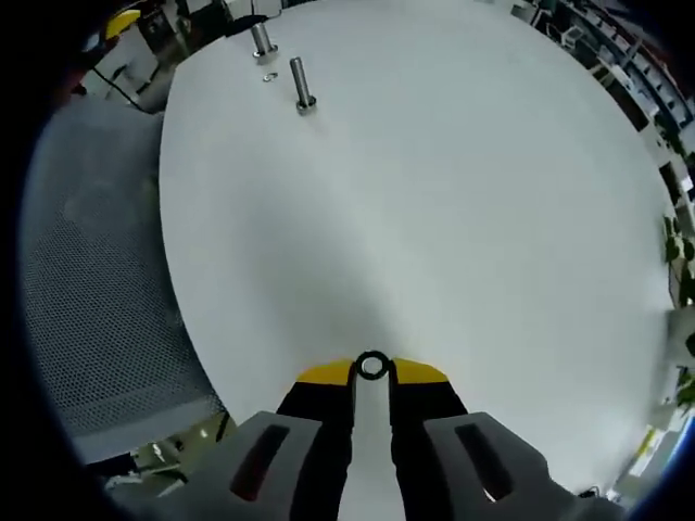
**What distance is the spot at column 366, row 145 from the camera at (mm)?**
173 millimeters.

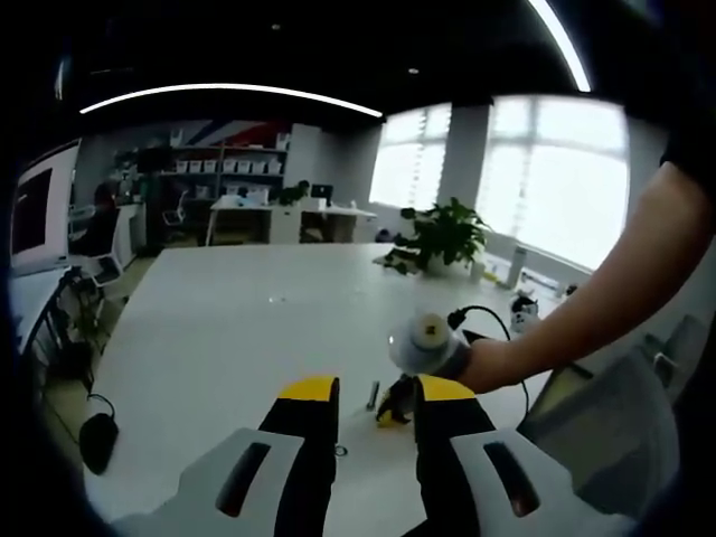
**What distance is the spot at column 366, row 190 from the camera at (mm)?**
4355 millimeters.

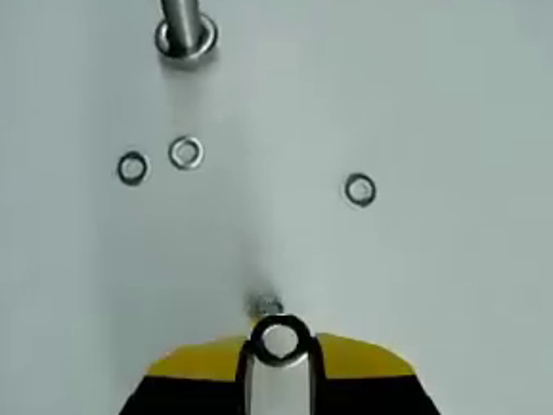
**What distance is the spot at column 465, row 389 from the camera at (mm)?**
198 millimeters.

